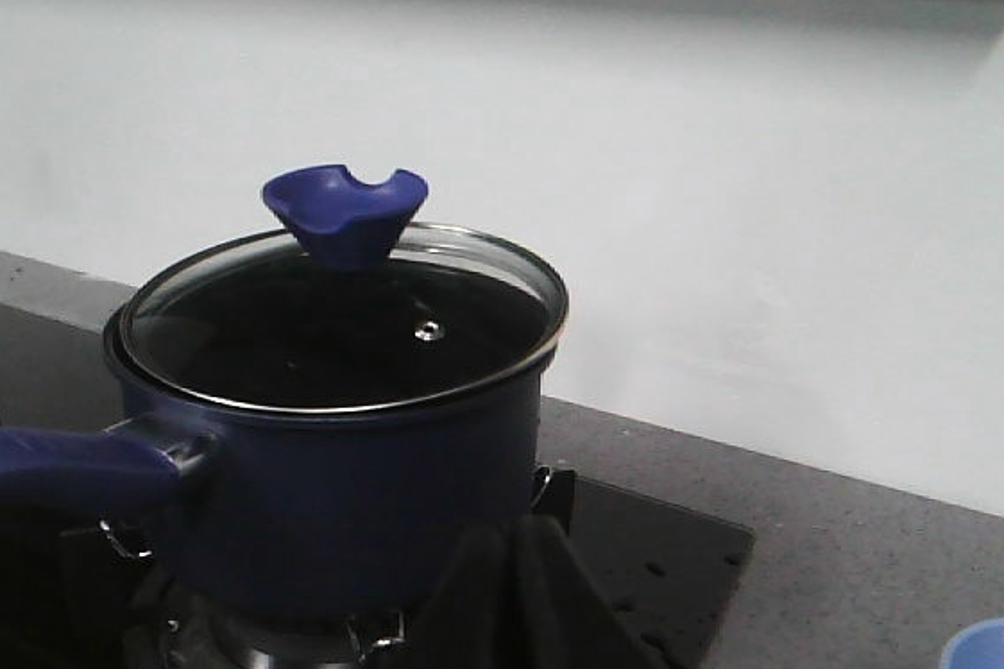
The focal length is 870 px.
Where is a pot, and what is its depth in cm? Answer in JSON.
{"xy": [299, 483], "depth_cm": 27.8}
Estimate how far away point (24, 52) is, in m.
0.75
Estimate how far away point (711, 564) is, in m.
0.45
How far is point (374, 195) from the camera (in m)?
0.34
